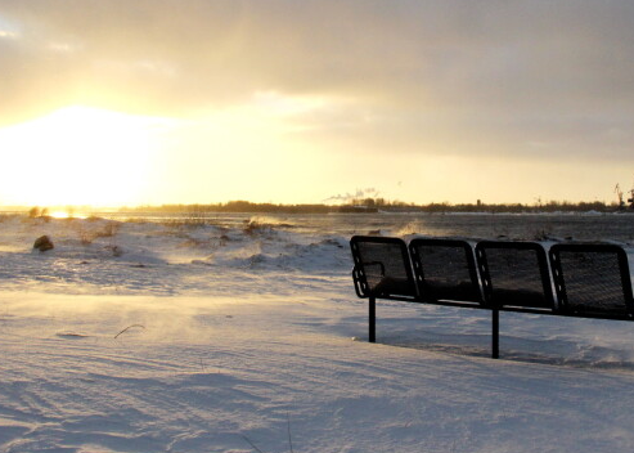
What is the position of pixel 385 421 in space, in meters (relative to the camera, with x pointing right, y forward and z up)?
(0.39, 3.86, -1.10)

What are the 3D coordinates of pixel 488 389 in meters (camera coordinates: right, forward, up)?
(1.13, 4.50, -1.08)

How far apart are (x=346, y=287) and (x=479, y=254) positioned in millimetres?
6528

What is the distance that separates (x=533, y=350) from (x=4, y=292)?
6.69m

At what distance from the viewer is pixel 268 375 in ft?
15.4

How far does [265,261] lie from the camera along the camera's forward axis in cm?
1644

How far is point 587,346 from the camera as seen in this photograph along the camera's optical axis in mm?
6718

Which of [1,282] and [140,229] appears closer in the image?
[1,282]

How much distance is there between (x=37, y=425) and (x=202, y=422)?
849 mm

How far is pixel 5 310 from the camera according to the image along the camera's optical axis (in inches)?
279

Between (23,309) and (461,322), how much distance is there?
4.78 m

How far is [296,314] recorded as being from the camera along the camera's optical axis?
26.8 feet

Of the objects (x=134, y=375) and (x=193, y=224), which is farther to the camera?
(x=193, y=224)

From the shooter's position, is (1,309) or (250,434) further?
(1,309)

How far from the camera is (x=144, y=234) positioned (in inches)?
840

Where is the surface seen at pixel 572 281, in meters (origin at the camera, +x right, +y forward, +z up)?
(2.10, 5.53, -0.45)

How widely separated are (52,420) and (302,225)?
4530cm

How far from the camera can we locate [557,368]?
527 centimetres

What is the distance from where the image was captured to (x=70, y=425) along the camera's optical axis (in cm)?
370

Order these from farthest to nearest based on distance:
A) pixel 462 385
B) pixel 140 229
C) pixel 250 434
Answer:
1. pixel 140 229
2. pixel 462 385
3. pixel 250 434

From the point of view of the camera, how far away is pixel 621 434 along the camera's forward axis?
369cm

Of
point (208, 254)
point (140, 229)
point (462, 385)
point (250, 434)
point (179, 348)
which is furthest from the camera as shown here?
point (140, 229)

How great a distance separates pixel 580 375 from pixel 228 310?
4404mm
